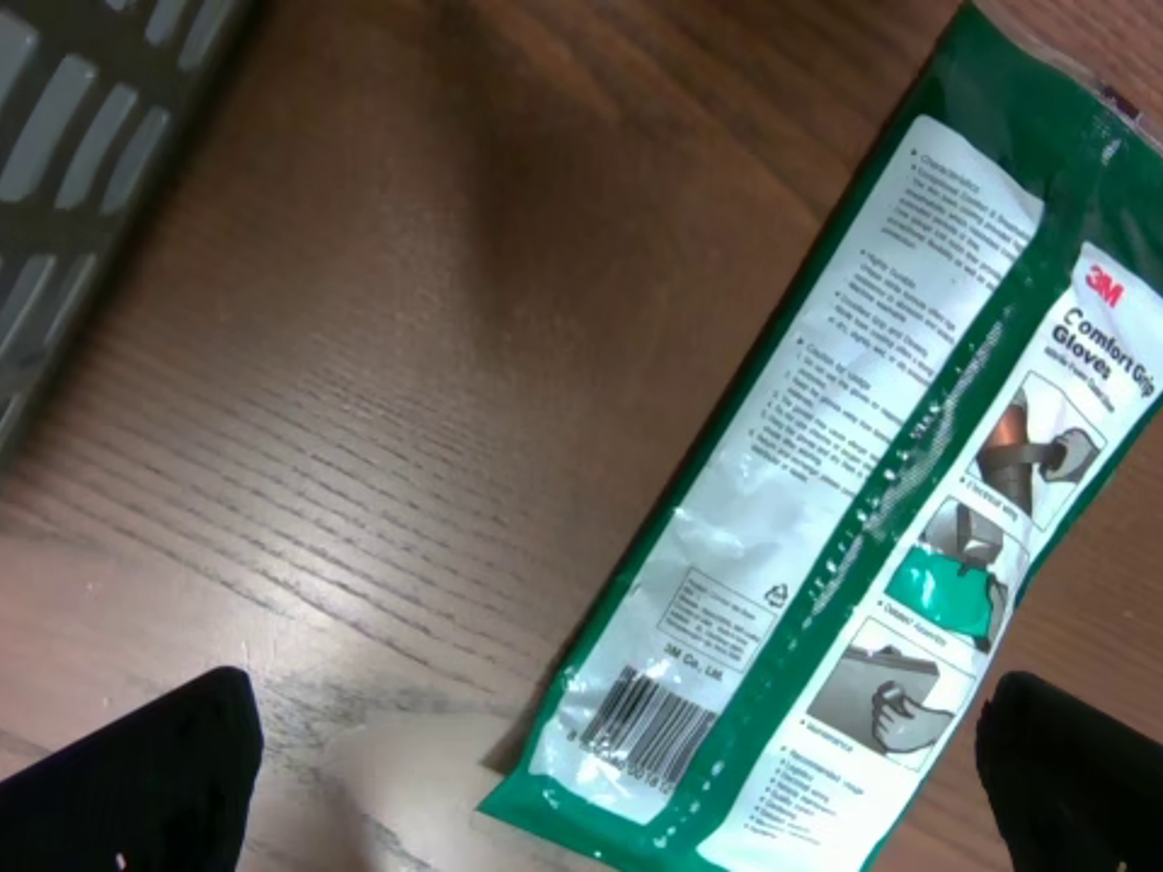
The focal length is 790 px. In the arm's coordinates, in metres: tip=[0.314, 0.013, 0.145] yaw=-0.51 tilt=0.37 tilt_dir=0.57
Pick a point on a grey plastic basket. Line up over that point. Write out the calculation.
Grey plastic basket: pixel (13, 100)
Spot straight below the gripper: (522, 479)
Gap right in the image ≈ -0.081 m
Gap up in the image ≈ 0.079 m
Image right, in the arm's axes = (cos(yaw), sin(yaw)) = (cos(-0.51), sin(-0.51)) = (0.873, -0.488)
Image up, in the arm's axes = (-sin(yaw), cos(yaw)) = (0.488, 0.873)
Move = gap right * image right + gap up * image up = -0.081 * (0.873, -0.488) + 0.079 * (0.488, 0.873) = (-0.032, 0.108) m
New position = tip + move = (0.314, 0.013) + (-0.032, 0.108) = (0.282, 0.121) m
Distance to move = sqrt((-0.032)^2 + 0.108^2) = 0.113 m
Lined up to begin with (within 0.02 m)? 0.113 >= 0.02, so no
